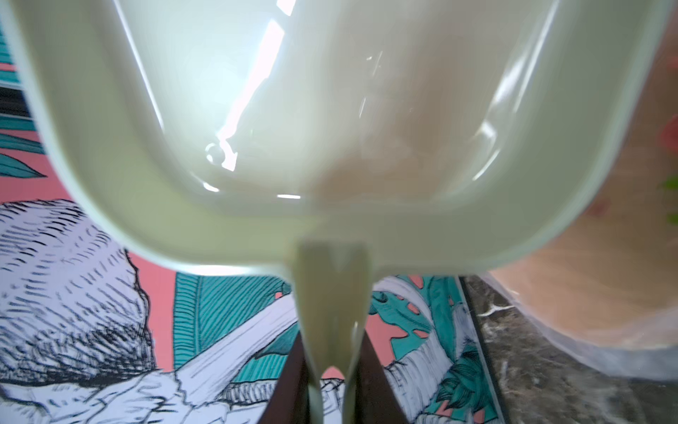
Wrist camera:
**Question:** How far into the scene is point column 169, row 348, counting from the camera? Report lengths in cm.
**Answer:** ~32.9 centimeters

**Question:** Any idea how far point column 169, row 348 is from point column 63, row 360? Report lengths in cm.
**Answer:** ~10.9 centimeters

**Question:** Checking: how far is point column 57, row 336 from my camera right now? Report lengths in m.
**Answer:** ~0.295 meters

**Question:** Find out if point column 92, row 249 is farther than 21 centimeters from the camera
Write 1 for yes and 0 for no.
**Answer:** 1

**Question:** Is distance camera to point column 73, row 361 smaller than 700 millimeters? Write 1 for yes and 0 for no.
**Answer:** 1

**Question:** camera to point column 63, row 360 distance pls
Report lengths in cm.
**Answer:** ~28.9 centimeters

